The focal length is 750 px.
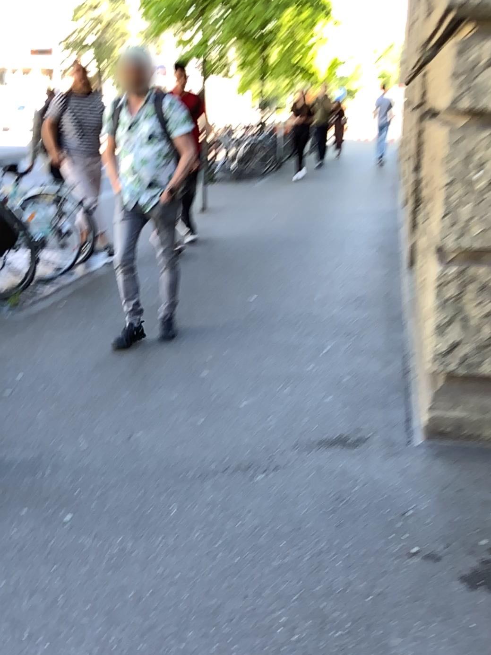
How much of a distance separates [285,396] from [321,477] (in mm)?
805

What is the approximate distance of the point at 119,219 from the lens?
431cm

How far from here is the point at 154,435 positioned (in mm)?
3150

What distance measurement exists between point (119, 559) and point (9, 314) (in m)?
3.00

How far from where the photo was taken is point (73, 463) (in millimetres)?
2910

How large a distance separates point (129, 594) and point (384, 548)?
31.5 inches

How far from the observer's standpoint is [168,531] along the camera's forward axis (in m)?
2.46

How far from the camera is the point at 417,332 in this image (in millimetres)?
3033

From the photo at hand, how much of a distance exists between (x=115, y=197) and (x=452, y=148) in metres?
2.12

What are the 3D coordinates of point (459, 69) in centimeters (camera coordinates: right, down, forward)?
(77, -92, 271)

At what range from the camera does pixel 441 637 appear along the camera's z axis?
1.98m

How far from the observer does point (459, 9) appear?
2.65m

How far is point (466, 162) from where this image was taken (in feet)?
9.22

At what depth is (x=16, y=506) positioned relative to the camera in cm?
262

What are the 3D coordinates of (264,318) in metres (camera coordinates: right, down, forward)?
(0.12, -0.06, 4.84)

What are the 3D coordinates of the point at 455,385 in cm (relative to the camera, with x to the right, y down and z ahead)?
(87, 24, 311)
